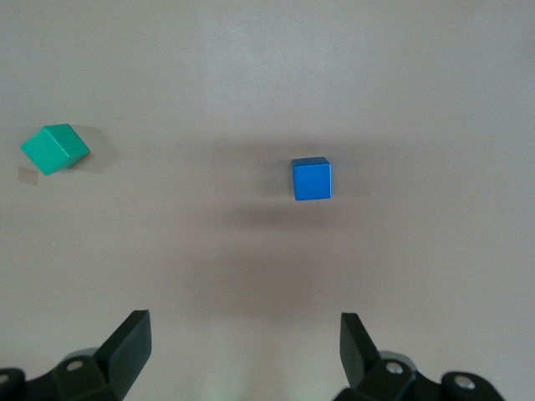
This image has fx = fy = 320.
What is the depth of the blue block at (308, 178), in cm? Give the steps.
Actual size ≈ 4.9 cm
Edge pixels: (294, 180), (330, 177)
Apparent size = sqrt((330 - 294)^2 + (180 - 177)^2) = 36 px
Distance = focal length * actual size / apparent size = 320 * 4.9 / 36 = 43.6 cm
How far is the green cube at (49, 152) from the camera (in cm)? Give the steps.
Actual size ≈ 6.6 cm
Edge pixels: (35, 164), (74, 133)
Apparent size = sqrt((74 - 35)^2 + (164 - 133)^2) = 50 px
Distance = focal length * actual size / apparent size = 320 * 6.6 / 50 = 42.2 cm
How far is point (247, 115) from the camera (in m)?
0.456
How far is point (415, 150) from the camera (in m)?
0.466
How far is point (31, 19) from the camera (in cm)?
42.4
